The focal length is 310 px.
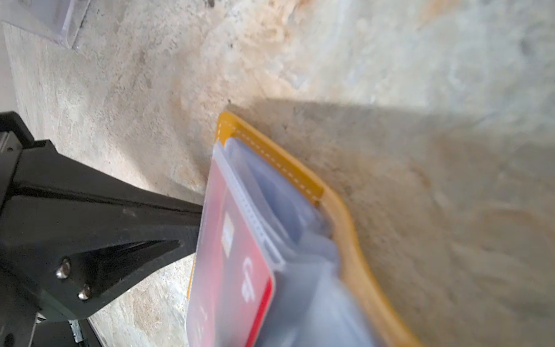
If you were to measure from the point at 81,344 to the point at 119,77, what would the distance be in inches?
14.17

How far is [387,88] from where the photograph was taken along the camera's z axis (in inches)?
3.43

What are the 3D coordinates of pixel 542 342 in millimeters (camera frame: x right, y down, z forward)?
(53, 33, 73)

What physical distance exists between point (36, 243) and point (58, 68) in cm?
24.9

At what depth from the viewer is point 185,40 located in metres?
0.136

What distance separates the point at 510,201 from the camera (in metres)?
0.075

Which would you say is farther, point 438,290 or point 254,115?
point 254,115

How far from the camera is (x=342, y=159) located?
0.097 m

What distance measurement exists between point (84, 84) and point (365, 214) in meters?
0.235

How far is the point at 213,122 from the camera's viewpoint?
0.430ft

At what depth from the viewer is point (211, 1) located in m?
0.123

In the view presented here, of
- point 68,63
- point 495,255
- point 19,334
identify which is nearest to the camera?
point 495,255

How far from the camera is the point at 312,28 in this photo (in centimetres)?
9.8

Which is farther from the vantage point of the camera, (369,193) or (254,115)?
(254,115)

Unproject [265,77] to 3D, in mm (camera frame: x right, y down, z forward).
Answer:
(-6, -30, 111)

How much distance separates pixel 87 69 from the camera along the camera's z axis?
0.218 meters

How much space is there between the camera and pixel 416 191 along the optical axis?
0.085 m

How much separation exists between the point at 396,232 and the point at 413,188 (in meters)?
0.012

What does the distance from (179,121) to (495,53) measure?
0.116 metres

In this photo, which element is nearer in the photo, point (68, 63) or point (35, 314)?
point (35, 314)

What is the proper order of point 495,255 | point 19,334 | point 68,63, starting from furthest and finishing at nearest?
point 68,63 > point 19,334 > point 495,255

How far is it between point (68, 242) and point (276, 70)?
8.9 centimetres

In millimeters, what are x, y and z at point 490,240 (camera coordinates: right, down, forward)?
(45, 14, 77)
